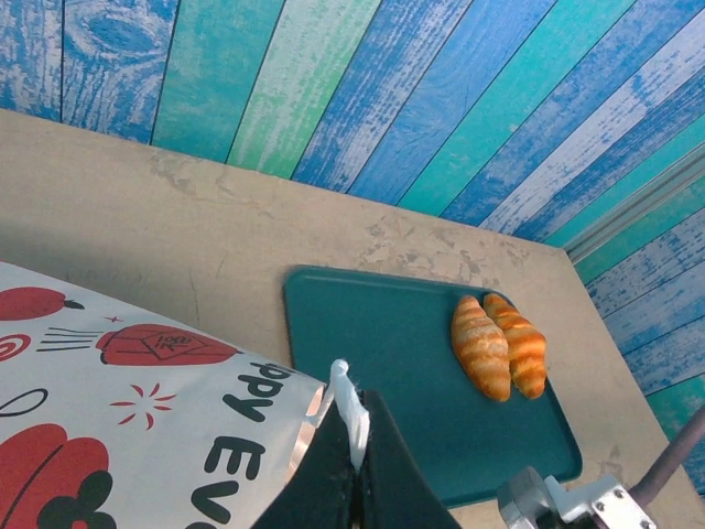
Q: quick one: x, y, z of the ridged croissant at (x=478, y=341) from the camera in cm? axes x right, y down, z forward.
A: (15.3, 9.4, 52.9)
